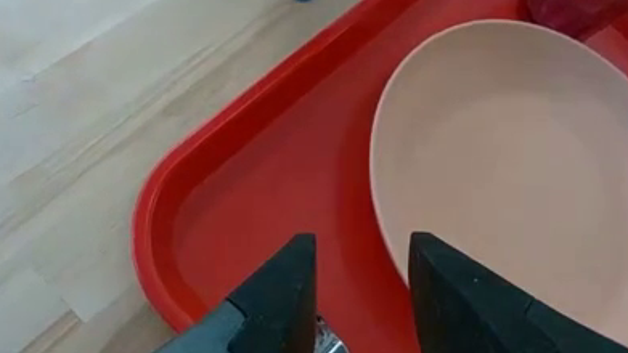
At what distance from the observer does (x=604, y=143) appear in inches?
15.57

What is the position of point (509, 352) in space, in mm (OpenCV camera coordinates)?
(24, 21, 63)

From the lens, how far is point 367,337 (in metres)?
0.312

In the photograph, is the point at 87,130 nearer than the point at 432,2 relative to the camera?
Yes

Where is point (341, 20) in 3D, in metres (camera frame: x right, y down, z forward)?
(0.019, -0.110, 0.362)

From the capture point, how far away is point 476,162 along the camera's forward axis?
365 mm

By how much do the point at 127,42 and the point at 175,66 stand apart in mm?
34

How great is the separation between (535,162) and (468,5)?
5.58 inches

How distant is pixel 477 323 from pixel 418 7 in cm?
37.3

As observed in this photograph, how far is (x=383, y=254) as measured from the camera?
1.089 feet

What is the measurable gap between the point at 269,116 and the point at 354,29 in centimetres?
9.2

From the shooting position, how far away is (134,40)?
33.8 cm

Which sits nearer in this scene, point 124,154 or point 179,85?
point 124,154

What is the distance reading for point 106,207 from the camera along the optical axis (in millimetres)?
300

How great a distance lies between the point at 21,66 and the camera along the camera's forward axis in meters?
0.314

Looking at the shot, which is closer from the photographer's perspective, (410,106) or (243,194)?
(243,194)

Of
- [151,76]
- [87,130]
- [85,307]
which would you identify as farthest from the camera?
[151,76]

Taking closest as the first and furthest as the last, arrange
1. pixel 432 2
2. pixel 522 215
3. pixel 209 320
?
pixel 209 320
pixel 522 215
pixel 432 2

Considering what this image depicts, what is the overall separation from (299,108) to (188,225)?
0.353 ft

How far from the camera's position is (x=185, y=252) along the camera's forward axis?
30.0 cm

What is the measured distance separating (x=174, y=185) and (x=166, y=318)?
7.4 centimetres

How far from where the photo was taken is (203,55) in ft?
1.139

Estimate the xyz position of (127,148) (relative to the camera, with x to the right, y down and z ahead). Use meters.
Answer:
(-0.112, -0.017, 0.314)
